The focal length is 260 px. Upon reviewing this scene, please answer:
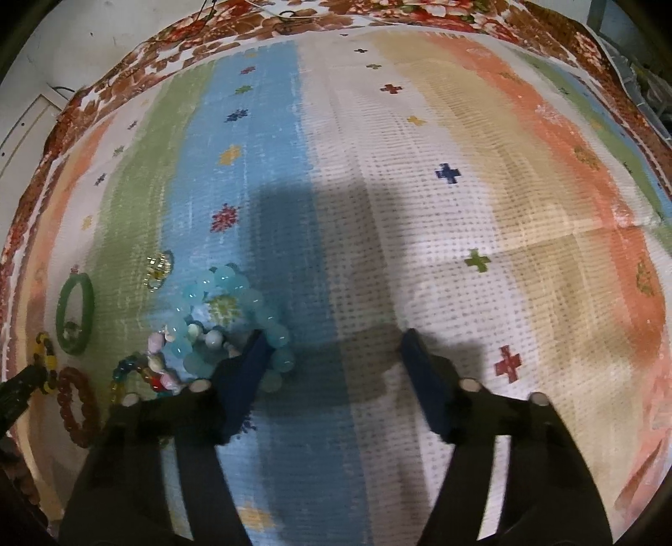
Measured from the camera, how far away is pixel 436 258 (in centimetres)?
12.6

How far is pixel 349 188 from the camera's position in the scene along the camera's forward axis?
14.6cm

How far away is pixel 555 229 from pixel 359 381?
158 millimetres

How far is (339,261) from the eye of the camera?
13.1 cm

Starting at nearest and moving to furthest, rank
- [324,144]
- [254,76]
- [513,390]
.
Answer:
[513,390], [324,144], [254,76]

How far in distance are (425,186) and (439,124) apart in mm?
71

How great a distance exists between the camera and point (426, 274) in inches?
4.86

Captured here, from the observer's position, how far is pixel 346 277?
5.01 inches

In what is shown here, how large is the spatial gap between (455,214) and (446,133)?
0.250 feet

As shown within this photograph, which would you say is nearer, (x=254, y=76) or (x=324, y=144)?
(x=324, y=144)

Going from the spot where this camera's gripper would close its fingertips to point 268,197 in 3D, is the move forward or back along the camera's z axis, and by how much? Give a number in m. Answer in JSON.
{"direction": "forward", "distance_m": 0.022}

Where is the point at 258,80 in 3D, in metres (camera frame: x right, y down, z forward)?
(-0.087, -0.213, 0.221)

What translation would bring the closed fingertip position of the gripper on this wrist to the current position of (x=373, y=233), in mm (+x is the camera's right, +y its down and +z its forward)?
(18, -56, 5)

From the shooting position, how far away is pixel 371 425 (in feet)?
0.329

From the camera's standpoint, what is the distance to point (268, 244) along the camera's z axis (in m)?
0.139

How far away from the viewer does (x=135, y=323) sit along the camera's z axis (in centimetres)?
13.1

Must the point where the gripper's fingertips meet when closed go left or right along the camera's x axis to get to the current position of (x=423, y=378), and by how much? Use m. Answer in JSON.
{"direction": "right", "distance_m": 0.032}

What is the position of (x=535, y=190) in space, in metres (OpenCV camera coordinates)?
(0.142, -0.058, 0.137)

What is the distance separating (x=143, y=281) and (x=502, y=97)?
36.5cm

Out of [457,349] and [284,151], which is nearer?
[457,349]

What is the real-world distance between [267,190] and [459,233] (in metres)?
0.118

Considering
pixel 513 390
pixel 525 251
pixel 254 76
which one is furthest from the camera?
pixel 254 76

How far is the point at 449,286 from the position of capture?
12.0cm

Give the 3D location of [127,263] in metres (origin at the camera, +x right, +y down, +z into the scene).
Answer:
(-0.160, -0.006, 0.149)

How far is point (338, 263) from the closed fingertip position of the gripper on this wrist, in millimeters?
41

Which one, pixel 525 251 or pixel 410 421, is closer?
pixel 410 421

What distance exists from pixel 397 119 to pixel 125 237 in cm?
23.8
